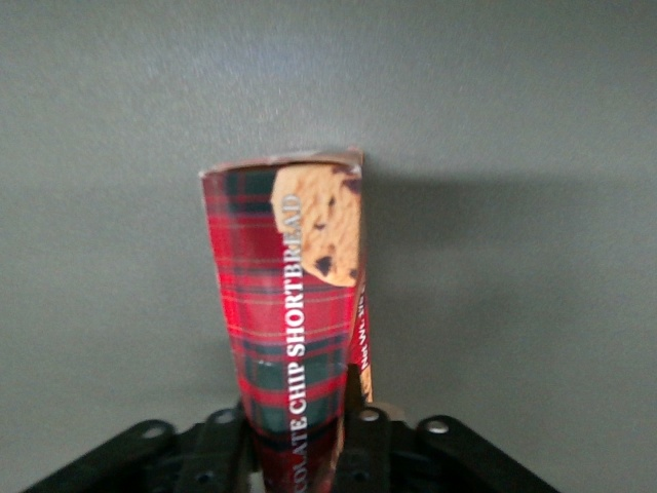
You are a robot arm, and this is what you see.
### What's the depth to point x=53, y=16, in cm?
15.4 cm

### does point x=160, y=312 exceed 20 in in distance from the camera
no

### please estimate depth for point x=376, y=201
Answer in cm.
17.1 cm

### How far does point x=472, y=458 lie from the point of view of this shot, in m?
0.095 m

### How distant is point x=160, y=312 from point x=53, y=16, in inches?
5.0 in

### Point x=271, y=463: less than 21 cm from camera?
yes

